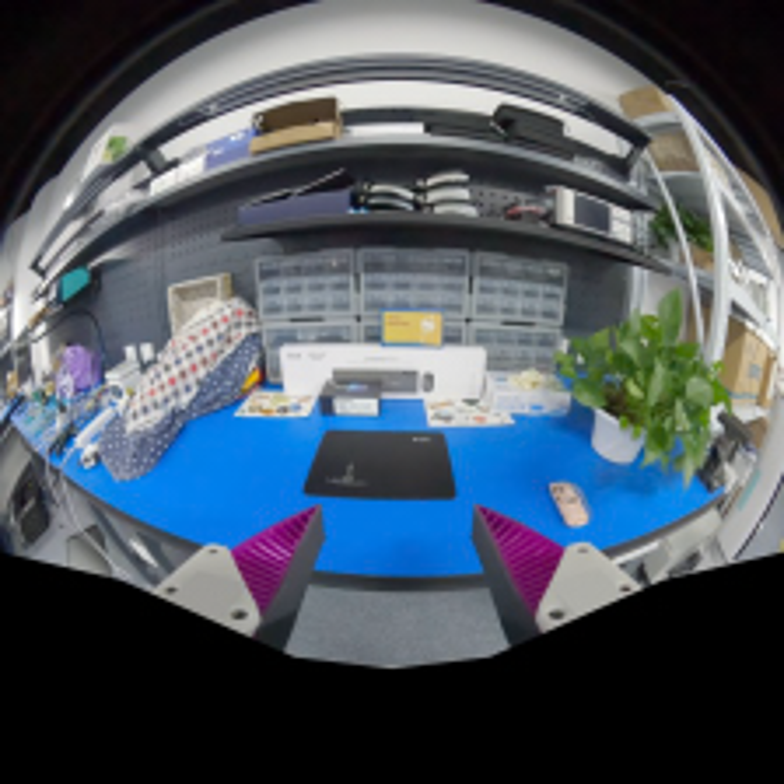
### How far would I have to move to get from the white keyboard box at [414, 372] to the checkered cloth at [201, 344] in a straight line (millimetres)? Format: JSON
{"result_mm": 582}

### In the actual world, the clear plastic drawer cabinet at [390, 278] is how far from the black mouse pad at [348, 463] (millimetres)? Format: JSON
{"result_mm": 468}

